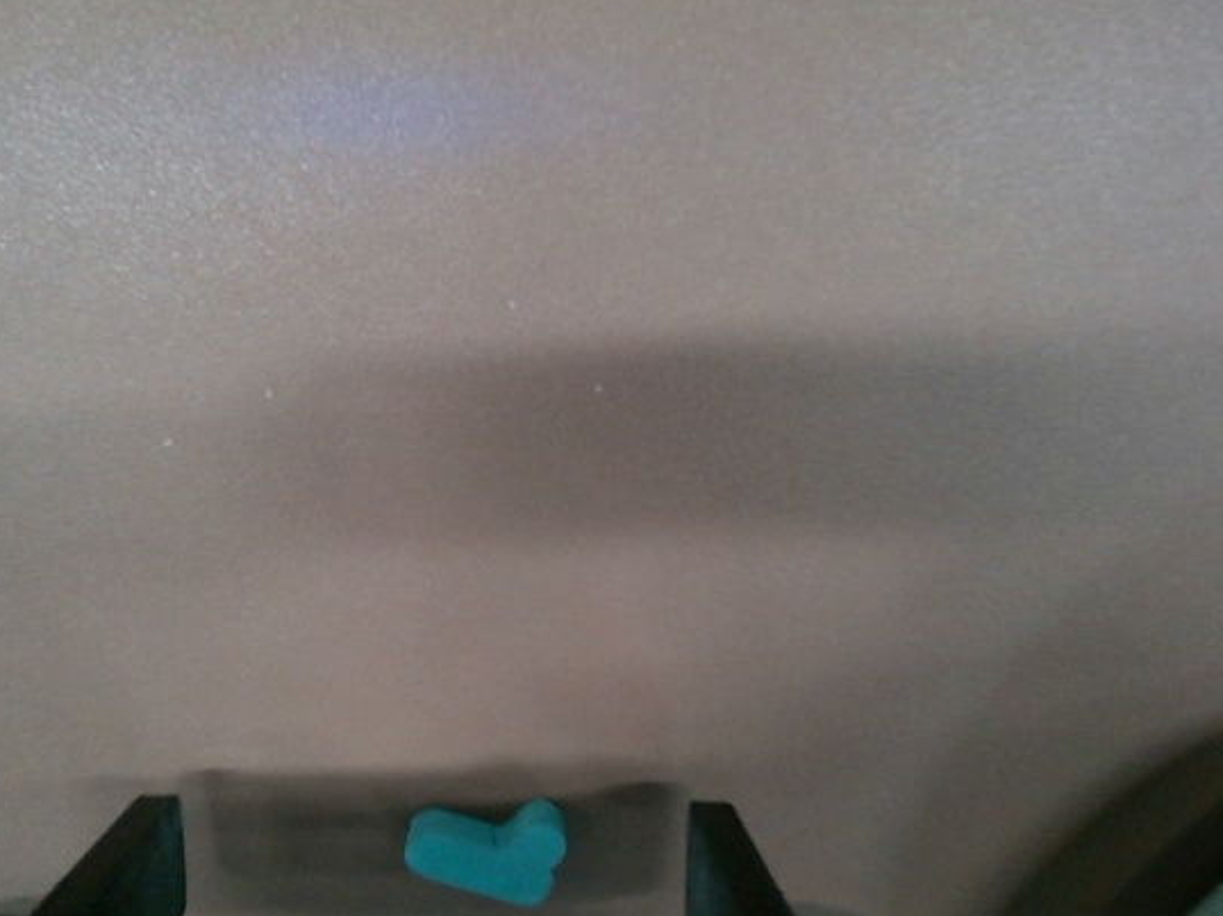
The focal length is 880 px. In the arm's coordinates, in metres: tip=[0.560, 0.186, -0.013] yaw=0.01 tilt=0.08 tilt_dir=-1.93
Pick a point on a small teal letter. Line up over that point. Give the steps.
Small teal letter: at (487, 848)
Where the gripper would land: (443, 823)
Gap right in the picture: about 0.008 m
Gap up in the picture: about 0.004 m
Picture right, in the arm's axes = (cos(yaw), sin(yaw)) = (cos(0.01), sin(0.01)) = (1.000, 0.010)
Picture up, in the arm's axes = (-sin(yaw), cos(yaw)) = (-0.010, 1.000)
Move = gap right * picture right + gap up * picture up = 0.008 * (1.000, 0.010) + 0.004 * (-0.010, 1.000) = (0.008, 0.004) m
New position = tip + move = (0.560, 0.186) + (0.008, 0.004) = (0.568, 0.190) m
Distance to move = sqrt(0.008^2 + 0.004^2) = 0.009 m
Already lined up (within 0.02 m)? 0.009 < 0.02, so yes
